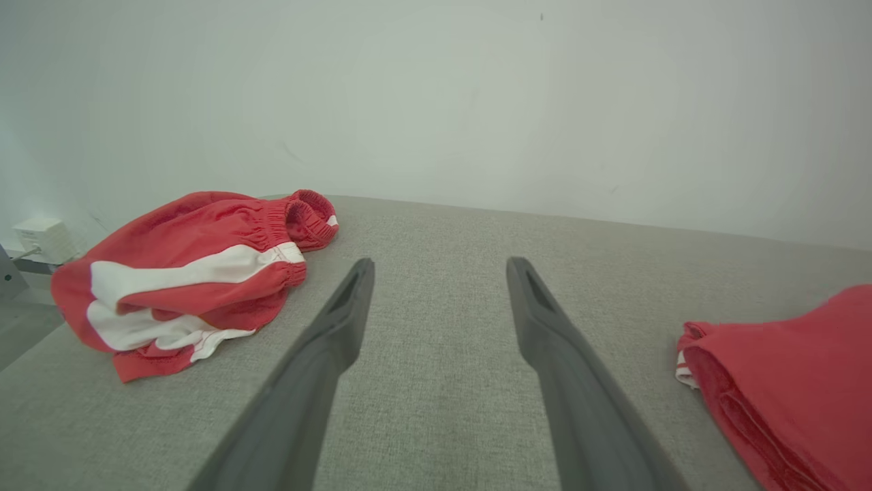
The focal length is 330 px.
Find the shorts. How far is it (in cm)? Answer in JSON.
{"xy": [197, 266], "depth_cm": 21.1}
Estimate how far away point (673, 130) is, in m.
0.53
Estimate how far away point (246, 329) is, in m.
0.23
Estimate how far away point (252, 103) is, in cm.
54.9
